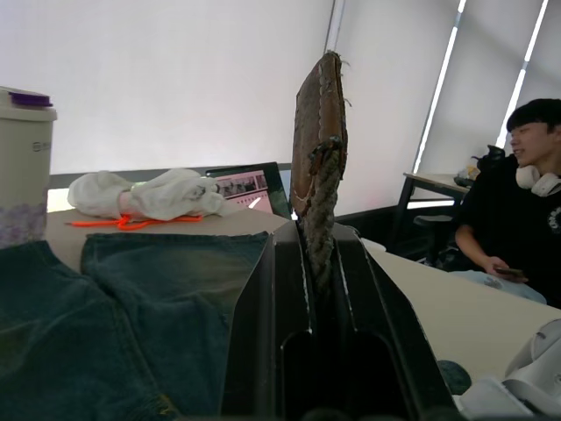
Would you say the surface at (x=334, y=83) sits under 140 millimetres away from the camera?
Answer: Yep
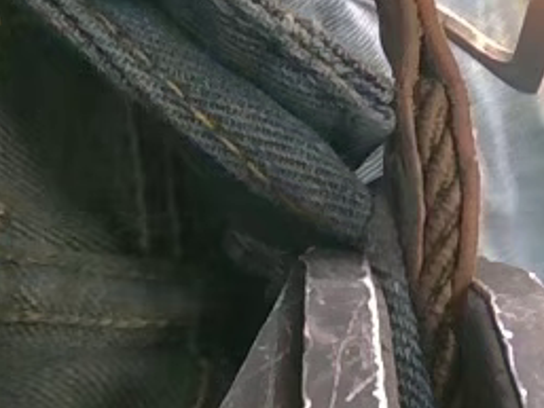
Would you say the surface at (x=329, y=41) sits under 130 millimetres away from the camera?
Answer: Yep
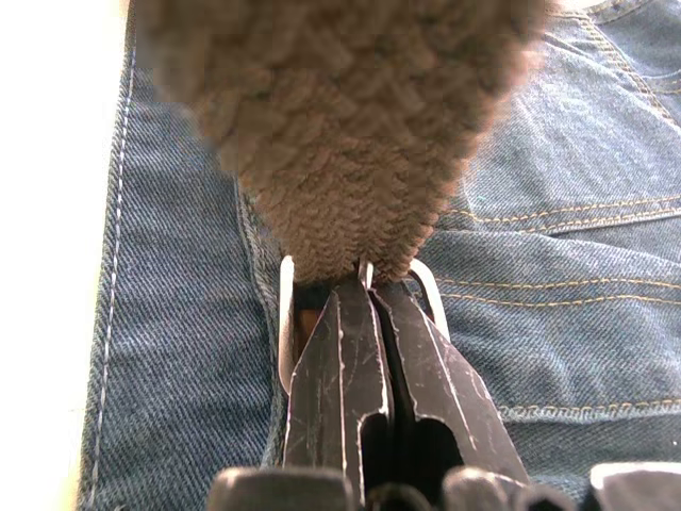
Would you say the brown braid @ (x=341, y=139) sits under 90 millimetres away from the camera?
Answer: Yep
